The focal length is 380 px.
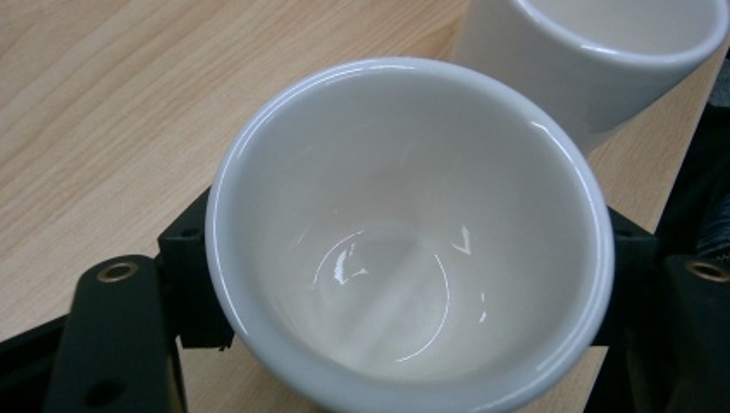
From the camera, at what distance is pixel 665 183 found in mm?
158

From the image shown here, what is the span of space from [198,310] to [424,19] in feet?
0.559

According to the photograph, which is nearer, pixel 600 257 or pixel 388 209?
pixel 600 257

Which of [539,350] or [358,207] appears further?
[358,207]

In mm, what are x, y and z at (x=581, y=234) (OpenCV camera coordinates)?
(42, 5, 72)

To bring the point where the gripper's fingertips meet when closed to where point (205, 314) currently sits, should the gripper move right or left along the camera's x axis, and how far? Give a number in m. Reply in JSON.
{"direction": "left", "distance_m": 0.038}

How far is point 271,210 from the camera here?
0.086 meters

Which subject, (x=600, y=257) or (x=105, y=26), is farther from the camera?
(x=105, y=26)

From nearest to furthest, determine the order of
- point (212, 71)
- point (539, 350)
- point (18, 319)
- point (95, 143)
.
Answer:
point (539, 350) → point (18, 319) → point (95, 143) → point (212, 71)

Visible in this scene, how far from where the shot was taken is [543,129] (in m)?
0.077

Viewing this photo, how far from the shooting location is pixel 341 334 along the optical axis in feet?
0.310

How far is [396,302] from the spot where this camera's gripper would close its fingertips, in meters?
0.031

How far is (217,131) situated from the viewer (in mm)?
147

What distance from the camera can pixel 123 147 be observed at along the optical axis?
14.0 centimetres

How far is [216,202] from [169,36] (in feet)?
0.433

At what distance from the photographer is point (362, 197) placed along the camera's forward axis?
0.099m

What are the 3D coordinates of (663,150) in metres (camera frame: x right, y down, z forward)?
(0.133, -0.025, 0.165)

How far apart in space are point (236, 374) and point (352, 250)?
5.3 centimetres

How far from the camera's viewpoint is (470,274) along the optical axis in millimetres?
95

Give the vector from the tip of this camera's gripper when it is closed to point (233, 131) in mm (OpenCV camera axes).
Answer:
(-57, -25, 40)

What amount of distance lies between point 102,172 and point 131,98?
1.36 inches

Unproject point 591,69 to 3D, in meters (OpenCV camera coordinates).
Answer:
(0.054, -0.033, 0.089)

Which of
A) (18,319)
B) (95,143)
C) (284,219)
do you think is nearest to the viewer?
(284,219)

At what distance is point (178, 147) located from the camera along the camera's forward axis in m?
0.142

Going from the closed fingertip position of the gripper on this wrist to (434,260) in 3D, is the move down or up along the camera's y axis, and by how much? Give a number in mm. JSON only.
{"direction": "down", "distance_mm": 19}

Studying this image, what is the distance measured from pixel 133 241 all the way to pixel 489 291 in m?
0.114

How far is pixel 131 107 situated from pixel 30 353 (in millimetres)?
112
